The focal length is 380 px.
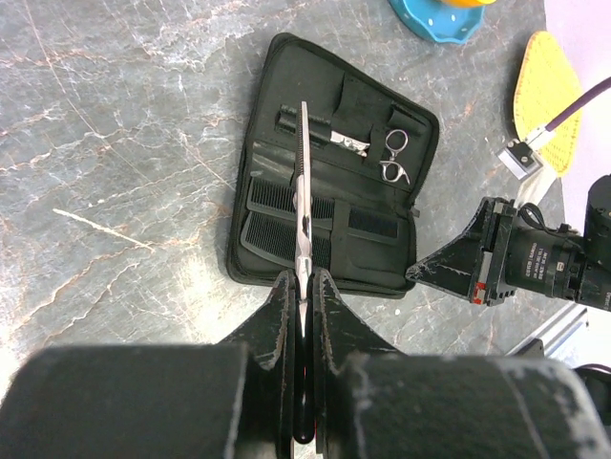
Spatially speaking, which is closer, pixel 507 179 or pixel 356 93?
pixel 356 93

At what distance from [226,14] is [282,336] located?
310mm

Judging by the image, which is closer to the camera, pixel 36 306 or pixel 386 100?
pixel 36 306

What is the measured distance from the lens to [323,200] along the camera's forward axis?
353mm

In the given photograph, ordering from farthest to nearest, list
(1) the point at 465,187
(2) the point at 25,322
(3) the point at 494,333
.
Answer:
(3) the point at 494,333 > (1) the point at 465,187 > (2) the point at 25,322

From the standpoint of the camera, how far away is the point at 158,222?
0.280 metres

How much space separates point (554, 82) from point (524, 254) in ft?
1.477

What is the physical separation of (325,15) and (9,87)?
0.894ft

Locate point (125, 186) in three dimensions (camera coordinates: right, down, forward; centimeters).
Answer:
(-13.3, -3.2, 26.7)

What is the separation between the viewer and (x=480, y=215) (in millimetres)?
351

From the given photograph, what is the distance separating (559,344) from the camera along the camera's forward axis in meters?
0.668

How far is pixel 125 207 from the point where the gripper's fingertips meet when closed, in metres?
0.180

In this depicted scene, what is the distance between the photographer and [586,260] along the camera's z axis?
0.295 meters

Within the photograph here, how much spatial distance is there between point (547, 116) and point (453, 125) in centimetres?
25.2

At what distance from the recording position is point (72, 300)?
249 millimetres

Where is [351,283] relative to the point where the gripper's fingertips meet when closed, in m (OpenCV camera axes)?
(0.041, 0.032, 0.213)

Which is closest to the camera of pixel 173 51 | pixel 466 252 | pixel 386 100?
pixel 173 51

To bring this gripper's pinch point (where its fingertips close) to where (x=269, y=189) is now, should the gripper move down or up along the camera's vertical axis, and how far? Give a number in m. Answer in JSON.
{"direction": "up", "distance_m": 0.054}

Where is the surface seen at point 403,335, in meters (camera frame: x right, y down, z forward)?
(0.108, 0.121, 0.436)

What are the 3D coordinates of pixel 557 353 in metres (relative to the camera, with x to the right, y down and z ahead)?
(0.438, 0.218, 0.660)

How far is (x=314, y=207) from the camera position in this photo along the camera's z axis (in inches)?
13.59

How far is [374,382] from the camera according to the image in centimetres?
3.2

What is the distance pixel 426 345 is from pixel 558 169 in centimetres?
39.7

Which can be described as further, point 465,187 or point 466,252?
point 465,187

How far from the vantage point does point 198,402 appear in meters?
0.031

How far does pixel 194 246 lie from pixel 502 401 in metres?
0.286

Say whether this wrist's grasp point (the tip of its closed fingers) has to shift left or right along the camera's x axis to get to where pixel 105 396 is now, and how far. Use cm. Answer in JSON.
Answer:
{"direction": "left", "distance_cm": 1.6}
